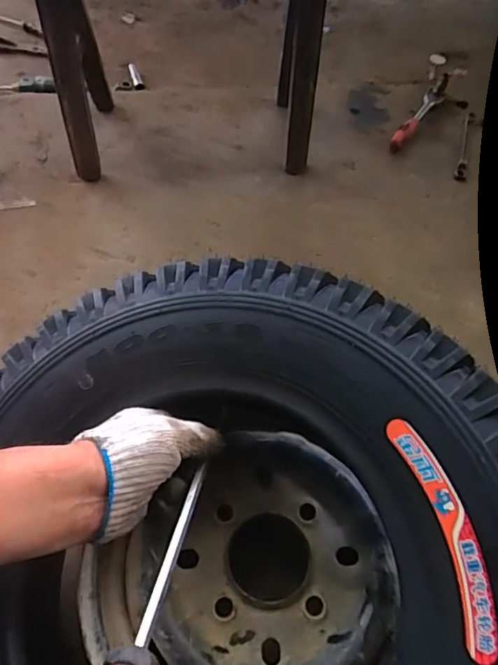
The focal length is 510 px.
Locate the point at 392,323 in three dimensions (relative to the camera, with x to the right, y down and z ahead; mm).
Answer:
(110, -7, 393)

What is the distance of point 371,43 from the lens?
1.234m

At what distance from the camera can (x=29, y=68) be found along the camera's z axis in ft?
3.729

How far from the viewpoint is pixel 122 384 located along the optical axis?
0.435 meters

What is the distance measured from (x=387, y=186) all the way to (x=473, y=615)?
2.439 feet

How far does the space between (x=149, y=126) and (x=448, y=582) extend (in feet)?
2.997

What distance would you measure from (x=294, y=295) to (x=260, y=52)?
36.83 inches

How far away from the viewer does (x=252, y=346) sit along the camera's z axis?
1.359 ft

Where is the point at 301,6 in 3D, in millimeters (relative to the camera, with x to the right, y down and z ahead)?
(78, -489, 772)

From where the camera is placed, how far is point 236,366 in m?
0.420

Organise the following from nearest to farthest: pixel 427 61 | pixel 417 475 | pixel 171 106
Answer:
pixel 417 475 → pixel 171 106 → pixel 427 61

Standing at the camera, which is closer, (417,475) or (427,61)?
(417,475)

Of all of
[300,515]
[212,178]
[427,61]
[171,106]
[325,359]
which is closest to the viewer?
[325,359]

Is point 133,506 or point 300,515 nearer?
point 133,506

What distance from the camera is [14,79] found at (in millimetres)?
1077

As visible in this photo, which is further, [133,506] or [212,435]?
[212,435]

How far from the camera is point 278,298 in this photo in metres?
0.420

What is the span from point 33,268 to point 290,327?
52.4 cm

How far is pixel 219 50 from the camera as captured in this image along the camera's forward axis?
3.907ft

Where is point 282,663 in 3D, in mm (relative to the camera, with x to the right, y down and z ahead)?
(28, 278, 432)

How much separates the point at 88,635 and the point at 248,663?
0.437 ft

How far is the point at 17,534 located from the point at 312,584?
10.88 inches

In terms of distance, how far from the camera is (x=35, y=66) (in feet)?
3.722
